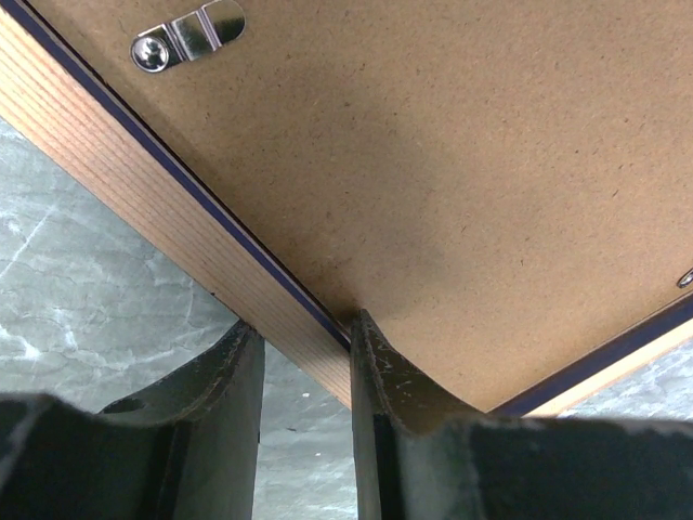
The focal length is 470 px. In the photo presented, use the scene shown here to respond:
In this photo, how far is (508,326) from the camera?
0.175 meters

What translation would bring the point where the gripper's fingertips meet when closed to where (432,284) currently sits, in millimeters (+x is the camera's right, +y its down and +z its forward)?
(39, -11, 2)

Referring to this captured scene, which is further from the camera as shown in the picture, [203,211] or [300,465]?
[300,465]

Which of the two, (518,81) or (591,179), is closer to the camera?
(518,81)

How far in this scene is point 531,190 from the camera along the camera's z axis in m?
0.138

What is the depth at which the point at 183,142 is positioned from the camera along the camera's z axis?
104mm

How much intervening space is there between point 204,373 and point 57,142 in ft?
0.175

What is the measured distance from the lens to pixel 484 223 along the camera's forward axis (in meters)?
0.141

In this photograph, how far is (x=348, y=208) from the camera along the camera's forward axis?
0.126 meters

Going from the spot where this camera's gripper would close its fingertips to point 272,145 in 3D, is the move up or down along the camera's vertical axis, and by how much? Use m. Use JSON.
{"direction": "up", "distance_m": 0.045}

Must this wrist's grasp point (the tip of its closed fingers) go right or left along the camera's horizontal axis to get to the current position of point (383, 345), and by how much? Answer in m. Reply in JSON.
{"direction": "right", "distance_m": 0.020}

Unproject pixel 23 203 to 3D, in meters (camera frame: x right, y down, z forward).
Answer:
(-0.077, -0.014, 0.108)

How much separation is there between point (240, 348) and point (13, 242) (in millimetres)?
65

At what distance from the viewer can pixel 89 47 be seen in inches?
3.47

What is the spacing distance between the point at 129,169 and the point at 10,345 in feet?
0.250

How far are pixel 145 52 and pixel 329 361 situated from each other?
9.9 cm

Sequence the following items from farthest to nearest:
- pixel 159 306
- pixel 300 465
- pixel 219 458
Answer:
pixel 300 465
pixel 159 306
pixel 219 458

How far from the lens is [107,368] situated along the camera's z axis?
0.145 m

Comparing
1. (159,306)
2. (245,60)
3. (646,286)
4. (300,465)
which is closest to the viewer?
(245,60)

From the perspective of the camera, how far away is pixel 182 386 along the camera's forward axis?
0.083 meters

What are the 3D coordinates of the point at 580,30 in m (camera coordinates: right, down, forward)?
(0.055, -0.054, 0.111)

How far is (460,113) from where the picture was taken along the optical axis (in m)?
0.117

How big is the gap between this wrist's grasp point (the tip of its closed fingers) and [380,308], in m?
0.023

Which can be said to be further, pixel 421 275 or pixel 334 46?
pixel 421 275

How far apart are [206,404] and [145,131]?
0.059m

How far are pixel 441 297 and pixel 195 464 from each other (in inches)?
4.31

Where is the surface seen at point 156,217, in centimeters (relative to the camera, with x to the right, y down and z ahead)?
(-4.3, -1.0, 10.3)
